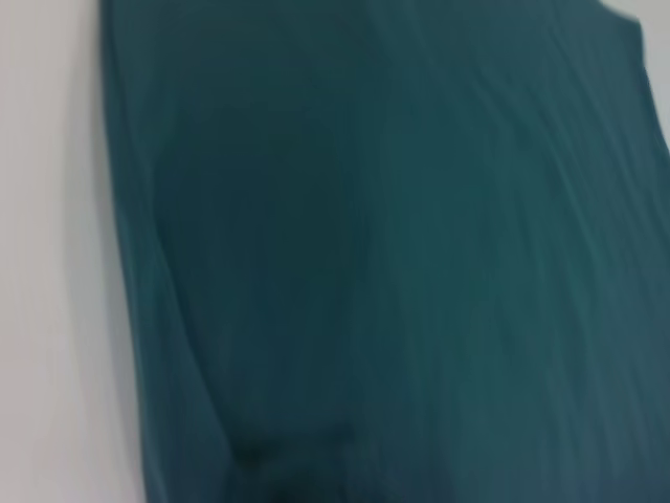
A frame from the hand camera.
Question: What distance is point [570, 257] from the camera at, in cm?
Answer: 40.9 cm

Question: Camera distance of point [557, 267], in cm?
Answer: 39.4 cm

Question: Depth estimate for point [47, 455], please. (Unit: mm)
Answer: 189 mm

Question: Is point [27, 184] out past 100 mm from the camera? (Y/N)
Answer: Y

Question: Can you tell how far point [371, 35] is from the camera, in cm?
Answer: 35.3 cm

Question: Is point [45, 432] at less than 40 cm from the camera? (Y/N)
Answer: Y

